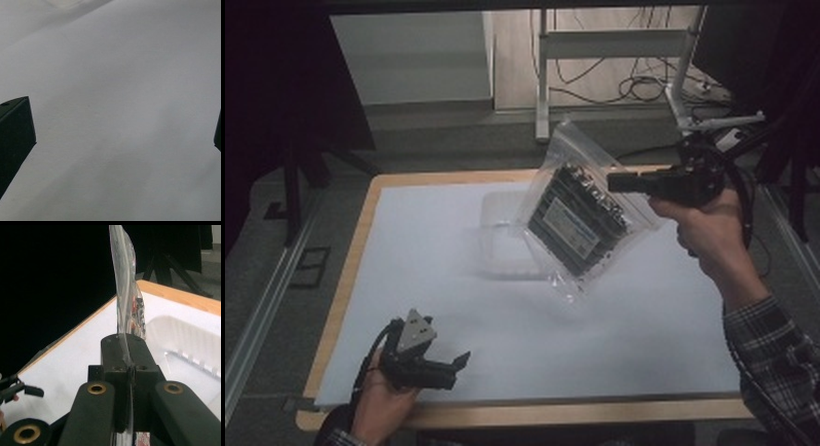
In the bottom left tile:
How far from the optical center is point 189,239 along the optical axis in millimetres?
1370

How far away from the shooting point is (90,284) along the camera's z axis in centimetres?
151.4

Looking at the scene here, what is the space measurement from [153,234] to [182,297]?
39.62 inches

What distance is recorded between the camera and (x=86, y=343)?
585 mm

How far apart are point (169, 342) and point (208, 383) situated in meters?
0.108

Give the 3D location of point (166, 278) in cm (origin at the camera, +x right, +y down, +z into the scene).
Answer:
(41.0, -42.1, 168.8)

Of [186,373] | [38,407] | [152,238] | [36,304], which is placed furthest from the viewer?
[152,238]

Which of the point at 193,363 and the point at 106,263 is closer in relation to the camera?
the point at 193,363

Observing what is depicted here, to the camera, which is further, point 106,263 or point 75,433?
point 106,263

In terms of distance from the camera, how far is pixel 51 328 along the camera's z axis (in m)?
1.478

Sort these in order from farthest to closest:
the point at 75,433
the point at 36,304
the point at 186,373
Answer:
the point at 36,304, the point at 186,373, the point at 75,433

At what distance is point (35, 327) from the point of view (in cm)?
139.6

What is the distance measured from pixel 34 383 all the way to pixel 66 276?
0.975 m

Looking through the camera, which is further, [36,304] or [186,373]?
[36,304]

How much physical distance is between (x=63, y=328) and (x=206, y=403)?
1.277 meters

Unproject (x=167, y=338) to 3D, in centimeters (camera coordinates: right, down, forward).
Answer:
(11.2, 0.6, 45.2)

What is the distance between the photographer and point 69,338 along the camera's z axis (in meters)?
0.628

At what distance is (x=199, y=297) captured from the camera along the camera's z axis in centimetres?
59.2

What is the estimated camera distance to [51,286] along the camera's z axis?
1.351 meters

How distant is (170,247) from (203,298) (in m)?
1.041

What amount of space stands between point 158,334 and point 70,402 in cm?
23.2

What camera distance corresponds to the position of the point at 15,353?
4.575 feet

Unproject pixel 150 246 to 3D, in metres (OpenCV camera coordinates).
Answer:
(0.269, -0.604, 1.530)
